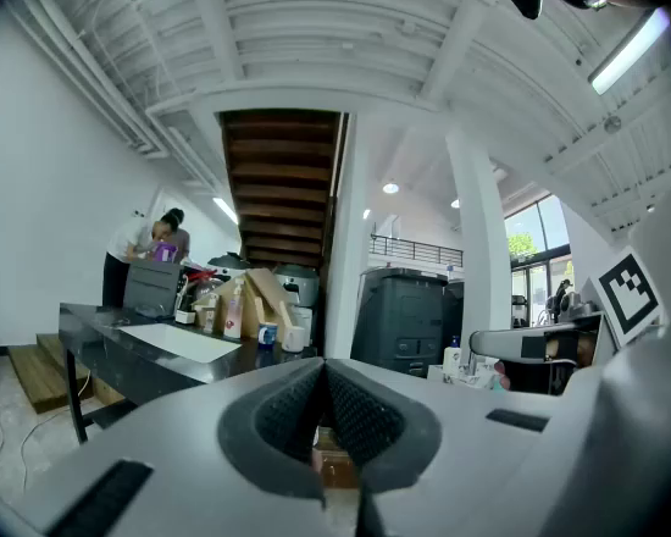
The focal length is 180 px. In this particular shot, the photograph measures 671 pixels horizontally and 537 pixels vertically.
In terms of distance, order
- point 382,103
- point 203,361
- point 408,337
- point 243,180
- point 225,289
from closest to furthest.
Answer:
point 203,361
point 225,289
point 408,337
point 382,103
point 243,180

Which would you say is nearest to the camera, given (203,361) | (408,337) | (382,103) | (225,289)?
(203,361)

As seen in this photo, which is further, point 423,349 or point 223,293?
point 423,349

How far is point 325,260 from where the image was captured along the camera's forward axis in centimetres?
290.8

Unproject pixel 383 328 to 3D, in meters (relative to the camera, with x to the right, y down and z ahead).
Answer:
(0.301, 0.374, 1.105)

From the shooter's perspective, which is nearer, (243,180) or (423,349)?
(423,349)

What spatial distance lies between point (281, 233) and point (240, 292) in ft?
6.213

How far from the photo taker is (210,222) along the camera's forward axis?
136.57 inches

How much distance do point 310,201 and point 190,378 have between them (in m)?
2.204

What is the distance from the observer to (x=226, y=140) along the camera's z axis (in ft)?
5.127

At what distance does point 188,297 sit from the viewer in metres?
0.735

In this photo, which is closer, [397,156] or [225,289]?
[225,289]

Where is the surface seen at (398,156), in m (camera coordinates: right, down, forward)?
(0.919, -1.595, 2.359)

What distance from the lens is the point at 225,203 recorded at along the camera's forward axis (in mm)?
2949

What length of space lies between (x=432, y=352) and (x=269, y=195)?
228.4 centimetres

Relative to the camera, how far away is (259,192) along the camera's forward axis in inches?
81.98

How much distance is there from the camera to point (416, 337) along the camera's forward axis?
3.593 ft

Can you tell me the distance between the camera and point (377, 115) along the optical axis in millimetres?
1351

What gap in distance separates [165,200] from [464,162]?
12.533ft

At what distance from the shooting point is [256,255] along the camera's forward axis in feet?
9.288

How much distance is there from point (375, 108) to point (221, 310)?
1892mm

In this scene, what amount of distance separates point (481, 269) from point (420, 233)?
3040 millimetres

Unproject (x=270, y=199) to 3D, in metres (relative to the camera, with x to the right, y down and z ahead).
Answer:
(-0.828, -0.889, 2.189)
